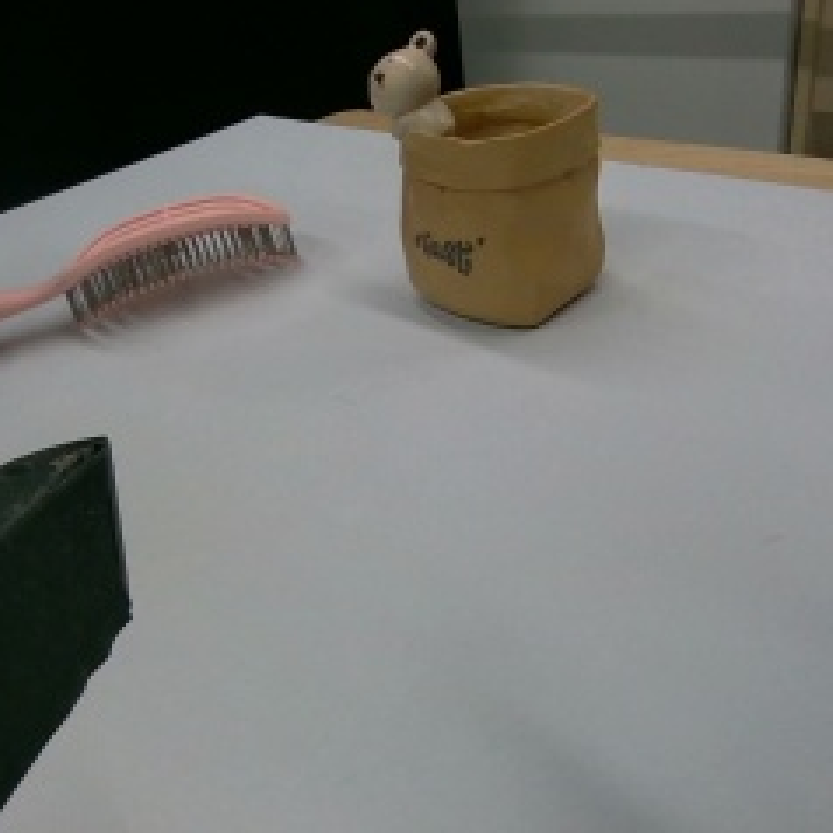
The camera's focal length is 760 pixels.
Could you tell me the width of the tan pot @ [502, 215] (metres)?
Roughly 0.075 m.

